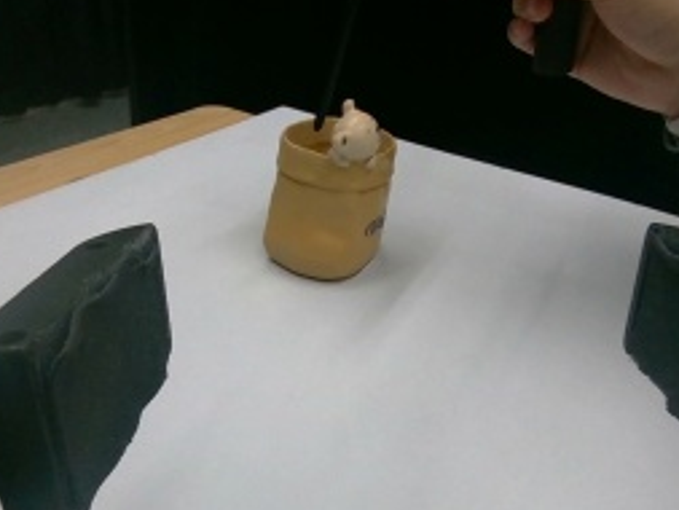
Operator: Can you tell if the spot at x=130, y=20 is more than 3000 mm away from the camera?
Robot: No
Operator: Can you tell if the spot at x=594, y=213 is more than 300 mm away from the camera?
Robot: Yes
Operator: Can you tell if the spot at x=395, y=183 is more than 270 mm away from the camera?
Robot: Yes
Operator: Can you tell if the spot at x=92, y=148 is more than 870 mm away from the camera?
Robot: No
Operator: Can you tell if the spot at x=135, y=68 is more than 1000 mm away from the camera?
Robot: Yes
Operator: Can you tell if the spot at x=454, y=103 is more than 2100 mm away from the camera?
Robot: No
